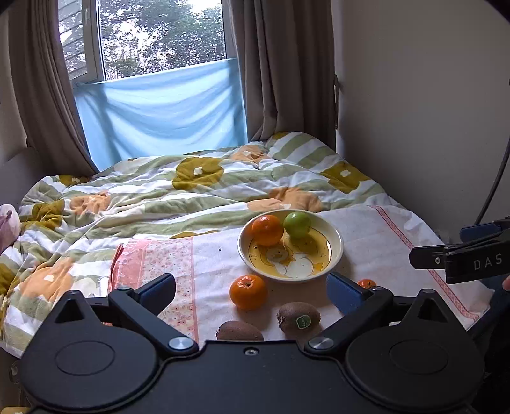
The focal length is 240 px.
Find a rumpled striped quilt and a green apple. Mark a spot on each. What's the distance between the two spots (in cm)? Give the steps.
Rumpled striped quilt: pixel (191, 194), depth ≈ 100.3 cm
Green apple: pixel (296, 224), depth ≈ 46.1 cm
Gap across the image ≈ 37.0 cm
Depth gap = 100.3 - 46.1 = 54.2 cm
Distance = sqrt(gap across the image^2 + depth gap^2) = sqrt(37.0^2 + 54.2^2) = 65.6 cm
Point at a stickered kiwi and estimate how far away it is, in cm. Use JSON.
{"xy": [298, 317], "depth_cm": 30.6}
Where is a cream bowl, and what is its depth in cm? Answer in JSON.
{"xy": [333, 237], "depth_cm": 45.6}
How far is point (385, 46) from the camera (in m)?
0.80
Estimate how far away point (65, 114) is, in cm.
105.2
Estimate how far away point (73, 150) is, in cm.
121.0
